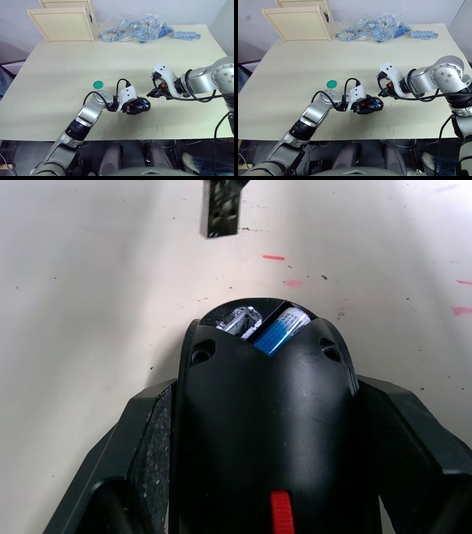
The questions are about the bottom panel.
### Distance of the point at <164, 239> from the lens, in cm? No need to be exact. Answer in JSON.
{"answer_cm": 15}

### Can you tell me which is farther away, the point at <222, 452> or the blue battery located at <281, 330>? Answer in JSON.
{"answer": "blue battery located at <281, 330>"}

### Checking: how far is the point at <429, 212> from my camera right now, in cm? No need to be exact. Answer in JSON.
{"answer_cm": 18}

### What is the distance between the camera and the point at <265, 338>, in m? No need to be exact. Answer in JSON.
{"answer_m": 0.10}

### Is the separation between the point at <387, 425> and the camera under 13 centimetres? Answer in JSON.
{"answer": true}

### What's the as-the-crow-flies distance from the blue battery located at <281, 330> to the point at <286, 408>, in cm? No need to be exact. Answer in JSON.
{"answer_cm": 3}

